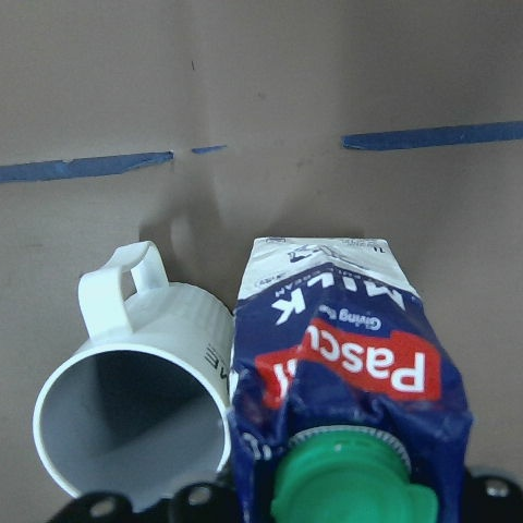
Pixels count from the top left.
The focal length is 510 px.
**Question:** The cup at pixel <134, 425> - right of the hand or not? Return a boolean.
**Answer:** False

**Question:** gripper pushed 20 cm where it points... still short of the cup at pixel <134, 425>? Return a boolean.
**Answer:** False

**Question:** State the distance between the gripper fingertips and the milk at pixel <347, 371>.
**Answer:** 4.2 cm

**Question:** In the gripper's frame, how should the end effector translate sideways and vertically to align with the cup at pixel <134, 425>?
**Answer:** 9.8 cm to the left / 3.7 cm down

